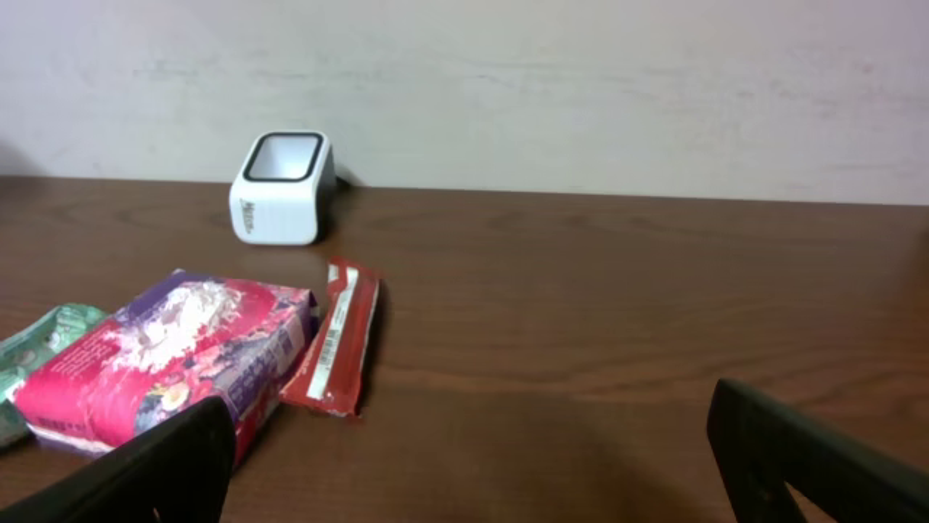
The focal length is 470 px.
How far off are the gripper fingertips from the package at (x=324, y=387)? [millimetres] 216
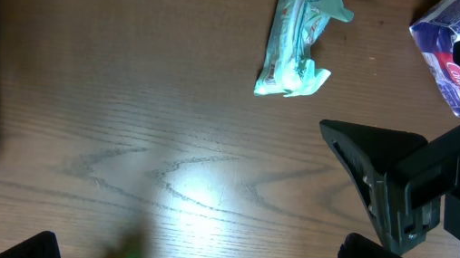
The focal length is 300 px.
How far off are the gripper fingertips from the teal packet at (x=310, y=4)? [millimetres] 236
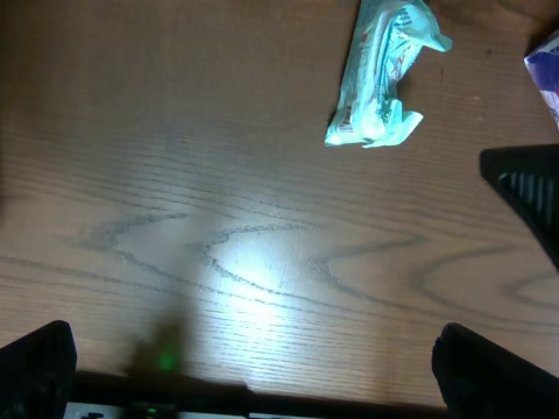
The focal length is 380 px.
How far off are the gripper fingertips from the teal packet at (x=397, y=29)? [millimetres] 235
